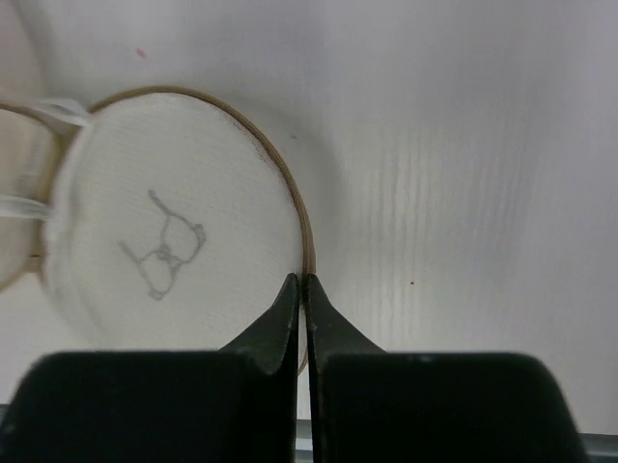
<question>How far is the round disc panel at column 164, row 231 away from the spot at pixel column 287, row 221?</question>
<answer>The distance is about 65 mm.</answer>
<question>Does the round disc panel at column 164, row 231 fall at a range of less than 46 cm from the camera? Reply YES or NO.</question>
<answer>YES</answer>
